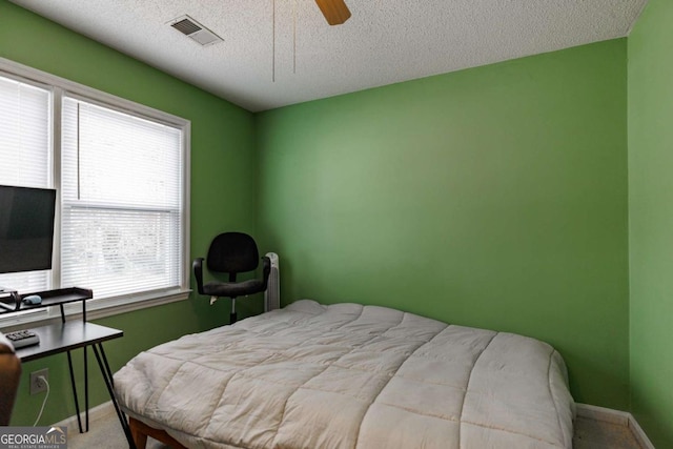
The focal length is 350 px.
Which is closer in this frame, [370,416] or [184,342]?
[370,416]

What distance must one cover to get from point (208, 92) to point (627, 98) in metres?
3.37

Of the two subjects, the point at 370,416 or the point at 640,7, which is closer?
the point at 370,416

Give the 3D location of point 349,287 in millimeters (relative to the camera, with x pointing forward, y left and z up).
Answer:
(3414, -127, -609)

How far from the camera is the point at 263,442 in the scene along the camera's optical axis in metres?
1.52

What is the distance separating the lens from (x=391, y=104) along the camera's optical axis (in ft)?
10.6

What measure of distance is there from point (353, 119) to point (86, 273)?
99.5 inches

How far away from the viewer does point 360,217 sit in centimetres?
338

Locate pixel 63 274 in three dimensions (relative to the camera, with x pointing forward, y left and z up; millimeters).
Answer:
(2314, 1786, -330)

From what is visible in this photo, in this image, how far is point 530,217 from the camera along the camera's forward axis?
8.80 ft

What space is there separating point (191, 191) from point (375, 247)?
1.75 metres

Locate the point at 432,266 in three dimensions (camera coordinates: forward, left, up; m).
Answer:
(3.04, -0.83, -0.36)

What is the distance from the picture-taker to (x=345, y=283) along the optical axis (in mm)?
3438

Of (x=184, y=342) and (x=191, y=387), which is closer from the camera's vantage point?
(x=191, y=387)

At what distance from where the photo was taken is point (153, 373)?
1.96 meters

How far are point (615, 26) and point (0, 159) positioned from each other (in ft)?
12.7

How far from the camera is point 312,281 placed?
3.60m

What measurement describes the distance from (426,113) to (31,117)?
283 centimetres

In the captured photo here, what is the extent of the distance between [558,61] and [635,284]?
1.65 m

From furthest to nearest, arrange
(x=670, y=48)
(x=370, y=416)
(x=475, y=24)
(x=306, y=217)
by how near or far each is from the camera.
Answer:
(x=306, y=217)
(x=475, y=24)
(x=670, y=48)
(x=370, y=416)

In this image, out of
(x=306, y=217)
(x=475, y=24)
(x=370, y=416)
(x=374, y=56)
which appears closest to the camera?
(x=370, y=416)

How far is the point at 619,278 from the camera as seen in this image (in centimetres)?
243

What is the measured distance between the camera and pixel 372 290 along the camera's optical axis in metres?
3.30
